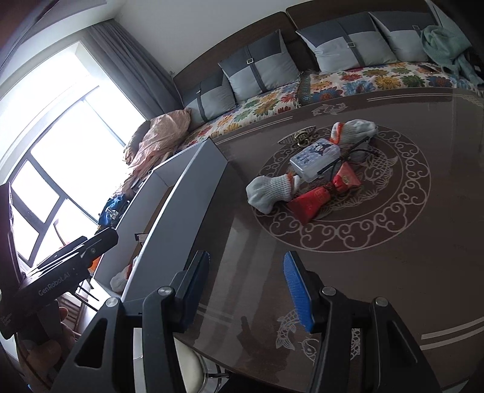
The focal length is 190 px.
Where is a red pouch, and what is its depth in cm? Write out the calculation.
Position in the image: (306, 205)
Endpoints: (294, 215), (326, 188)
Apparent size = √((326 − 294)² + (215 − 188)²) = 42 px
Real size ≈ 6.4 cm
Distance = focal length × real size / apparent size = 190 × 6.4 / 42 = 29.0 cm
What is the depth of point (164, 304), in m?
0.07
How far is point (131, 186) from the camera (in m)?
1.03
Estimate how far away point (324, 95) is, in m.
0.71
